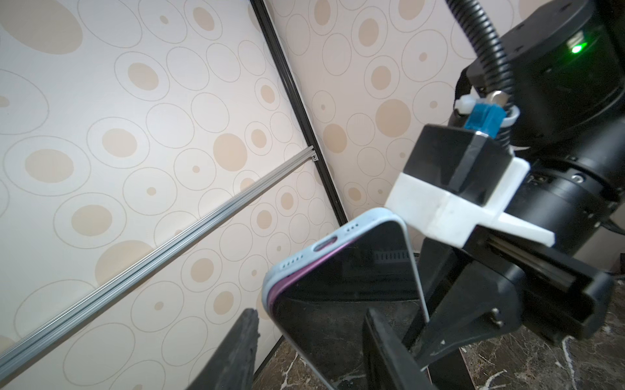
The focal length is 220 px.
the phone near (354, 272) target offset from the jaw tips: 2.3cm to the right, 1.0cm up, 1.6cm forward
